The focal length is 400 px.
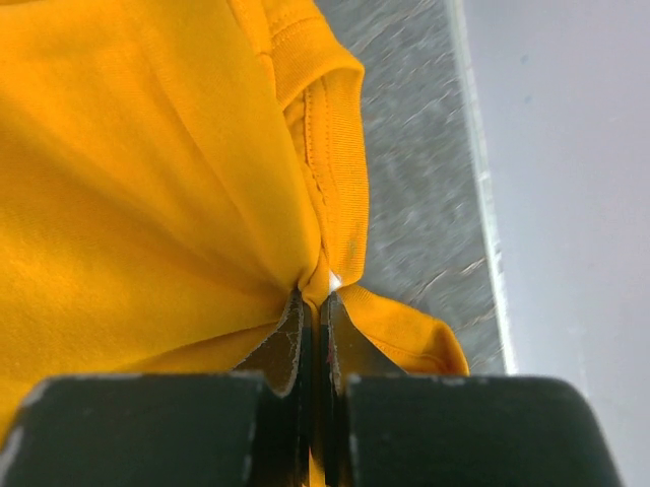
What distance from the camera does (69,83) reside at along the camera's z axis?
12.5cm

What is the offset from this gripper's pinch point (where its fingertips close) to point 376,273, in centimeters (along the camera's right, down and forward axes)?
(2.5, -0.8, 2.3)

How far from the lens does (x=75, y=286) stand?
0.430 ft

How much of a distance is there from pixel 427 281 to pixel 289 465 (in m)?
0.135

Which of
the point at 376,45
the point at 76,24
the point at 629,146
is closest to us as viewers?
the point at 76,24

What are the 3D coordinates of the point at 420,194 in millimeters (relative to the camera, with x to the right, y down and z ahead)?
(44, -22, 178)

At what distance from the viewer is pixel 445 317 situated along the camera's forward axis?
189 millimetres

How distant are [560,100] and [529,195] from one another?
0.046 metres

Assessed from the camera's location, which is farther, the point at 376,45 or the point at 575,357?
the point at 575,357

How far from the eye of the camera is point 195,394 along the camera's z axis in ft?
0.109

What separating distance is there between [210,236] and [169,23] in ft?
0.233

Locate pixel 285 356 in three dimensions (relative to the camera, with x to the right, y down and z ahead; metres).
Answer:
(-0.008, 0.024, 0.086)

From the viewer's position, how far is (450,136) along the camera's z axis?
7.13 inches

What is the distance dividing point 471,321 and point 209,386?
0.604 ft

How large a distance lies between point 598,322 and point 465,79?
0.141 metres

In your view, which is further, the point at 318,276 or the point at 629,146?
the point at 629,146

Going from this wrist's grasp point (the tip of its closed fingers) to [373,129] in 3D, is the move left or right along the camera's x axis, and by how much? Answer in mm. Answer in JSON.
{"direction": "right", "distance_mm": 23}

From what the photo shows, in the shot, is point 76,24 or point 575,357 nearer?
point 76,24

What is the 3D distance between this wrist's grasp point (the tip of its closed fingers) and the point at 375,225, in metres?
0.043

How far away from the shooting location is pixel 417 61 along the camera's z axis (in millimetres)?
171

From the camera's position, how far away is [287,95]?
137 millimetres

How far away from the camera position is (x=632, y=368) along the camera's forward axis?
0.654ft

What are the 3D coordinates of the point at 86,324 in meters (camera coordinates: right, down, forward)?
(-0.080, 0.027, 0.133)

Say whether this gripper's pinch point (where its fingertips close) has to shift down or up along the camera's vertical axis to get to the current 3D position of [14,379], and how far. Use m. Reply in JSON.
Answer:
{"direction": "down", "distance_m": 0.023}

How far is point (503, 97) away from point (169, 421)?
0.678 feet

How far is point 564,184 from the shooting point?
19.6cm

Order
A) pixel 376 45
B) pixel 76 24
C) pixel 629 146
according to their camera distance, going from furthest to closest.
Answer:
pixel 629 146 > pixel 376 45 > pixel 76 24
